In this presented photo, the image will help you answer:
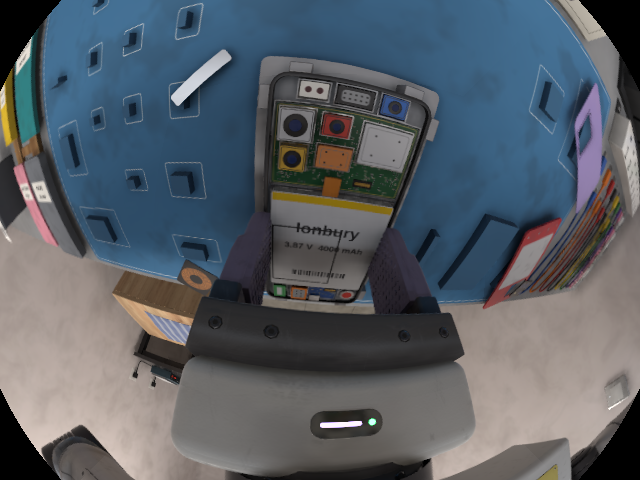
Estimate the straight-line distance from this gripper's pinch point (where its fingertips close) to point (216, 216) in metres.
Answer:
0.08

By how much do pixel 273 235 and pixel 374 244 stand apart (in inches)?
2.42

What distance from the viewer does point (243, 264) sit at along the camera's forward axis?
0.08 m

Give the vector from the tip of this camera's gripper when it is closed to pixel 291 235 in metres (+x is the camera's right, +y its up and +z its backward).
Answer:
(-0.020, 0.005, 0.008)

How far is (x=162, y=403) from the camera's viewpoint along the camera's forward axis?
1007 millimetres

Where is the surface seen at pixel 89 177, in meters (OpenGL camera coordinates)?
(-0.212, 0.058, -0.106)

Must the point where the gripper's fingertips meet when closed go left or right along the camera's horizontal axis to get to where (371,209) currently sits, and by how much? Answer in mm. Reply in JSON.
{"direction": "right", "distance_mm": 25}

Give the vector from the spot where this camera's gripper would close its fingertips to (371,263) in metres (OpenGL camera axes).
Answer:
(0.031, -0.013, -0.006)

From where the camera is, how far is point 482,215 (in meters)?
0.14

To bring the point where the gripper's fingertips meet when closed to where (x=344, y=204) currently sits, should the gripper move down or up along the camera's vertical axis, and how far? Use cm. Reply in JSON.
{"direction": "up", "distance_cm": 2.1}

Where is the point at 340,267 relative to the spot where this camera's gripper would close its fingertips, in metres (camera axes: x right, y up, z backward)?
(0.011, -0.016, -0.010)

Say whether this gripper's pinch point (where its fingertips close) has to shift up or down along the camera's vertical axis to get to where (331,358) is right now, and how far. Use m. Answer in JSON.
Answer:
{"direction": "down", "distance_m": 0.032}

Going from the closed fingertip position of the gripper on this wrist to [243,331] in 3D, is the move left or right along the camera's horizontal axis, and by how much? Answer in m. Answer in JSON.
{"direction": "left", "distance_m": 0.026}

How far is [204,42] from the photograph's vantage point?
6.6 centimetres

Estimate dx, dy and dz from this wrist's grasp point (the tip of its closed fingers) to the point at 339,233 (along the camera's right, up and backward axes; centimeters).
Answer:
(0.8, 0.6, 0.9)

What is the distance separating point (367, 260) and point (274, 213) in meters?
0.07

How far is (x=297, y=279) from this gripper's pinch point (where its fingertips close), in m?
0.04

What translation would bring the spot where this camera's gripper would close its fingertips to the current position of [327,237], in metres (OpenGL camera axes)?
(0.002, 0.004, 0.007)

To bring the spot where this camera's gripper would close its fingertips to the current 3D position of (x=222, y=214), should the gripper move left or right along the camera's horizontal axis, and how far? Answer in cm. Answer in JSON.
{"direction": "left", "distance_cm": 7.3}

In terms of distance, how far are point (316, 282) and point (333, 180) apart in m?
0.08
